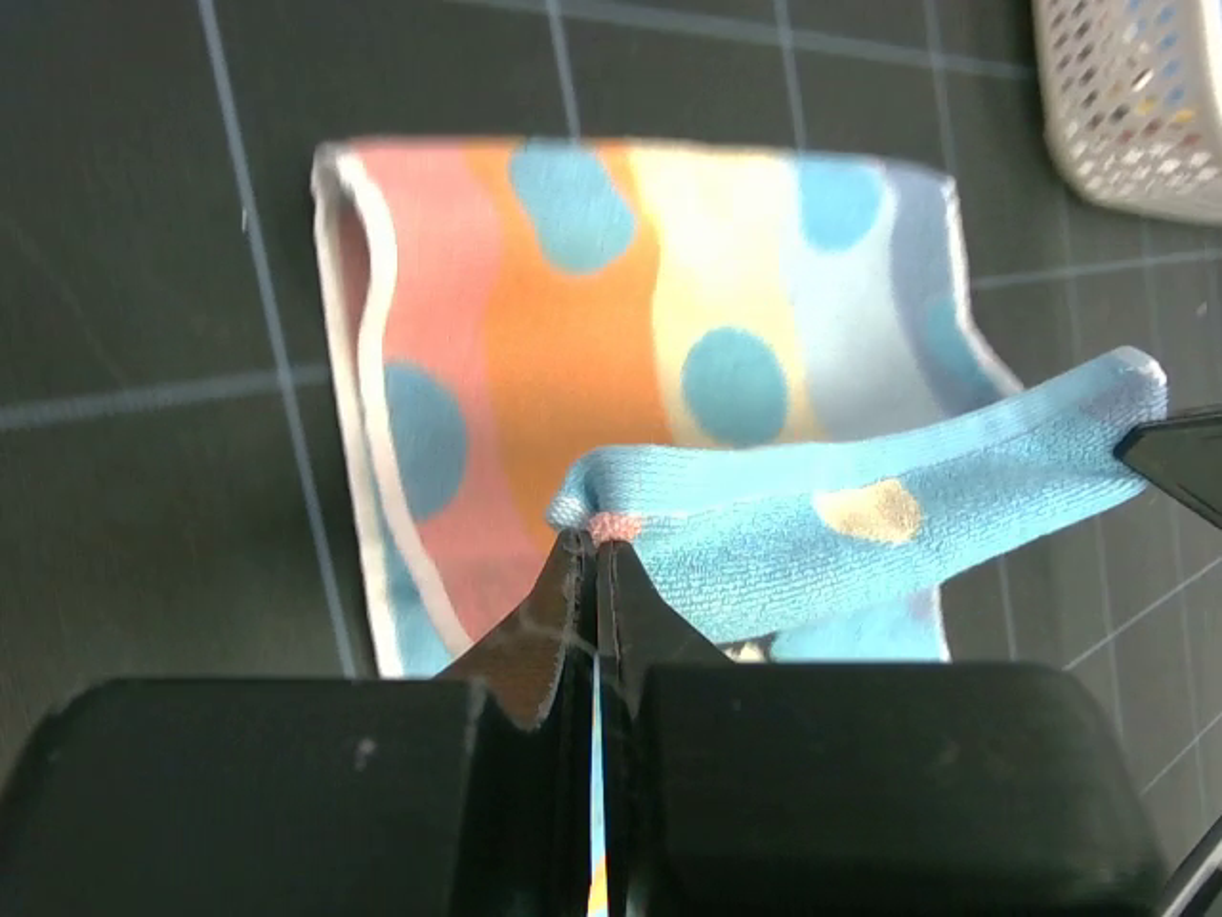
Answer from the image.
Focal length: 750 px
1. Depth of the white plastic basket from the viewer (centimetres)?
35.7
